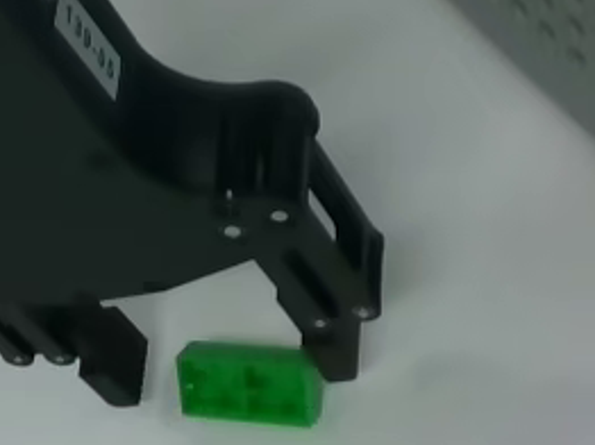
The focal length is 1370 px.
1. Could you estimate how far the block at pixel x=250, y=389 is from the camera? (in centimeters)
~31.5 centimeters
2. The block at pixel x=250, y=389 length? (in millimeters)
~34 millimeters
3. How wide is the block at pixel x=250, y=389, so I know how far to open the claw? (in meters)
~0.018 meters
